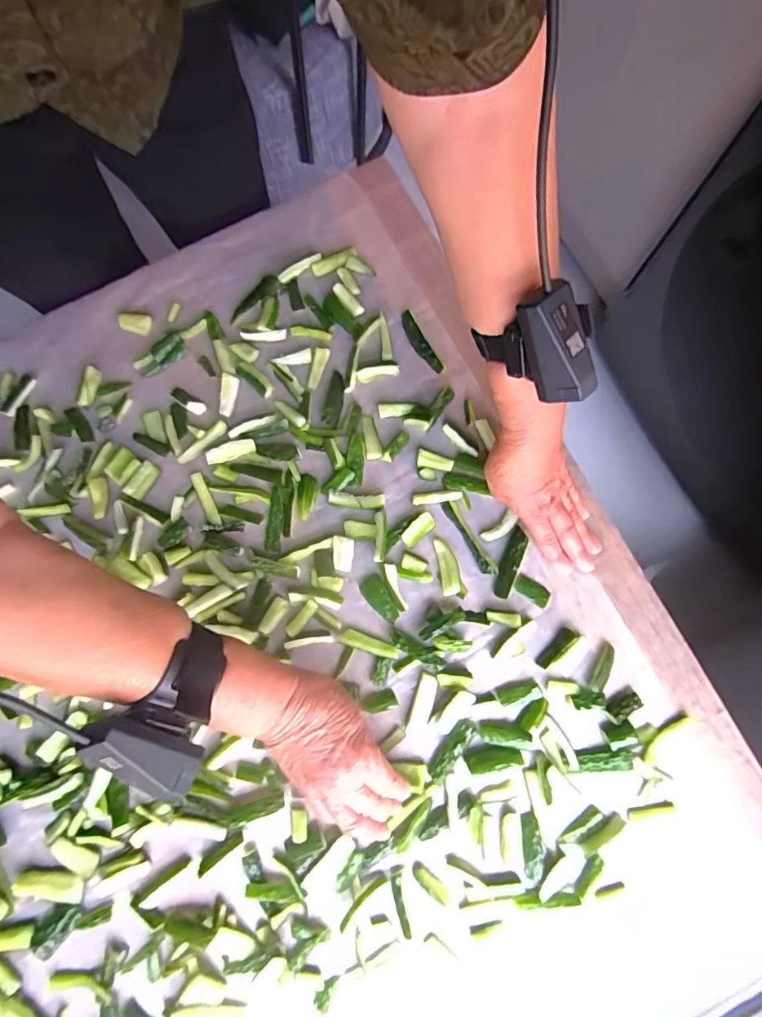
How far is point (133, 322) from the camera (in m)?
0.515
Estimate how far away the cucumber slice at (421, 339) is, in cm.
50.1
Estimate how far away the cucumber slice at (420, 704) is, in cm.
44.3
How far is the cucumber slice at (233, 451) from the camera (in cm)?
49.1
